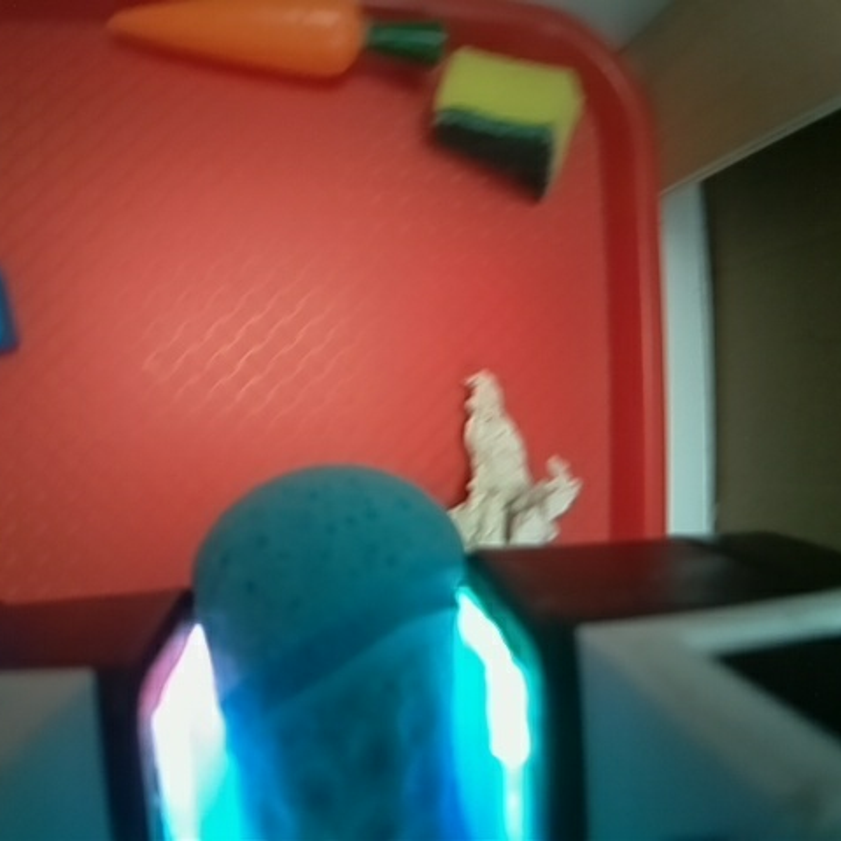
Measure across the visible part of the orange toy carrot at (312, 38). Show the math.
Actual size ≈ 13.0 cm
Edge pixels: (128, 38), (445, 38)
Size in the image = 445 − 128 = 317 px
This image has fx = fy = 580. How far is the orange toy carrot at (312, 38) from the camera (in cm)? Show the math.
Distance from the camera = focal length × actual size / size in the image = 580 × 13.0 / 317 = 23.8 cm
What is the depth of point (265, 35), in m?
0.22
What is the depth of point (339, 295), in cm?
23.8
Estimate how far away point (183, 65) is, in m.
0.23
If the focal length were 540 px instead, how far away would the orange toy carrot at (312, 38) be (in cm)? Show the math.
Distance from the camera = focal length × actual size / size in the image = 540 × 13.0 / 317 = 22.1 cm
